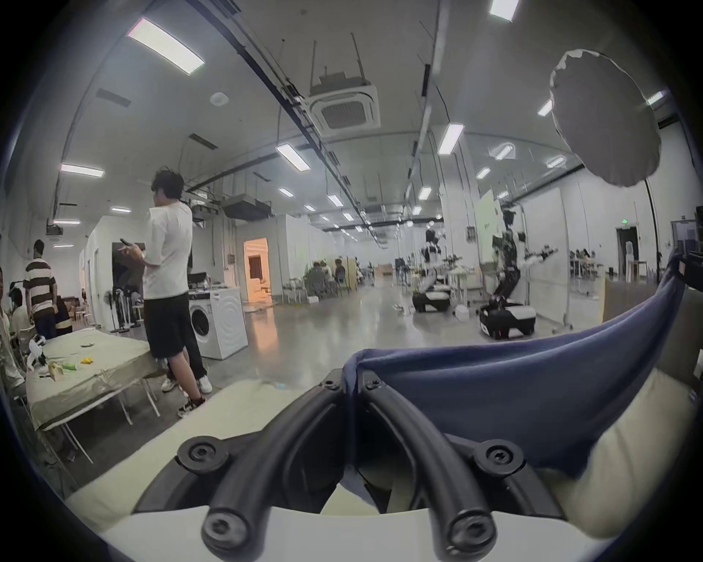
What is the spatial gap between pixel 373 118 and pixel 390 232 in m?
5.279

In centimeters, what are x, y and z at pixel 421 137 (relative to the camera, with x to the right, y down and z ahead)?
(182.0, -375.9, 434.0)

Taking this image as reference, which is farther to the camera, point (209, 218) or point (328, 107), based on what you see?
point (209, 218)

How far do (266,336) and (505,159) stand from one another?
30.860 feet

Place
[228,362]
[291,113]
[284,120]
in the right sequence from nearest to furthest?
[228,362] → [291,113] → [284,120]

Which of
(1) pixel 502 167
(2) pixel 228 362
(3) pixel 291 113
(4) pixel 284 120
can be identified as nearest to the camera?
(2) pixel 228 362

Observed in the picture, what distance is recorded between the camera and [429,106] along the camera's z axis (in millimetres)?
3153

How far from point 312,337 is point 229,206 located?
5350 mm

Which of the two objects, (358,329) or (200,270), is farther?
(200,270)

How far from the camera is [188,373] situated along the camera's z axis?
3.337 ft

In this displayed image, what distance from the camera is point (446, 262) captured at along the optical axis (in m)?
3.688

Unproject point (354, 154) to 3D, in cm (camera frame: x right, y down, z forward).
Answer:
(11.9, -459.3, 657.0)

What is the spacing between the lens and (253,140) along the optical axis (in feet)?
16.072

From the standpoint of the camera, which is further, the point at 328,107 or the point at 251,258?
the point at 251,258

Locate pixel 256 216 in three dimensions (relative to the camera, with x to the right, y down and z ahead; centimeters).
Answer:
(-340.1, -235.0, 671.5)

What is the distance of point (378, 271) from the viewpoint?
301.26 inches

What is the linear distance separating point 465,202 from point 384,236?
3330mm

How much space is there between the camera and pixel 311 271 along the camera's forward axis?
6.696 meters

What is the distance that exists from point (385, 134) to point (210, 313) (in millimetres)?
6784

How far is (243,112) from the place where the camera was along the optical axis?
3717 mm

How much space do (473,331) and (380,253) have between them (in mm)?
5644

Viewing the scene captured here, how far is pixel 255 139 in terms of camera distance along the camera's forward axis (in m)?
4.876

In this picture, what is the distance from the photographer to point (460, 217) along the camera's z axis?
535.9cm
